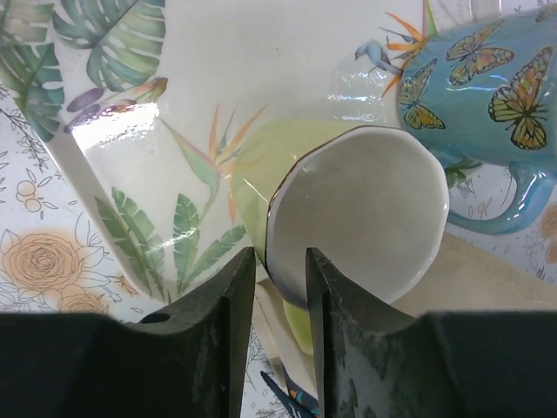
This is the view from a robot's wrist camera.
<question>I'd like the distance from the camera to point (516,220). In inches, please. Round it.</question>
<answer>7 inches.</answer>
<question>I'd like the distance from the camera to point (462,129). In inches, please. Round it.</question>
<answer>8 inches.</answer>
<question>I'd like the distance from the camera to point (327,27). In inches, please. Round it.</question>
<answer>9 inches.</answer>
